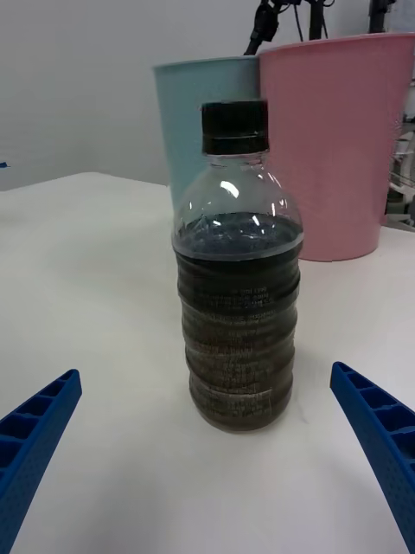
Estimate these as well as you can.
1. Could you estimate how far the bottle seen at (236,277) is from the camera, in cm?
15.8
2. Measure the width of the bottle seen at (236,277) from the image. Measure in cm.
6.3
